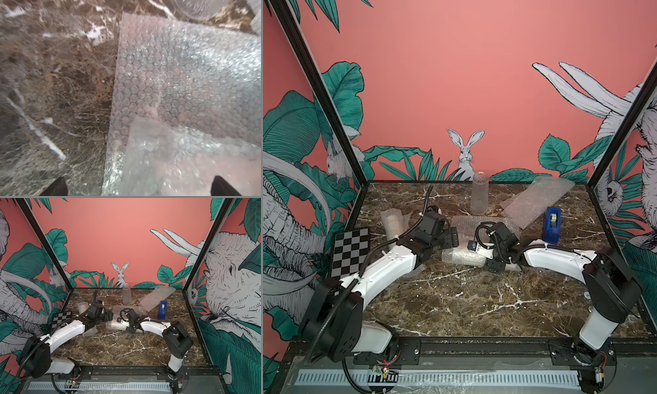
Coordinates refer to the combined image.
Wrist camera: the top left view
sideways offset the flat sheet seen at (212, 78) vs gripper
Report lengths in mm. Roughly 109 millimetres to the right.
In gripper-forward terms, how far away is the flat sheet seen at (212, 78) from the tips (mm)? 162 millimetres along the approach axis.
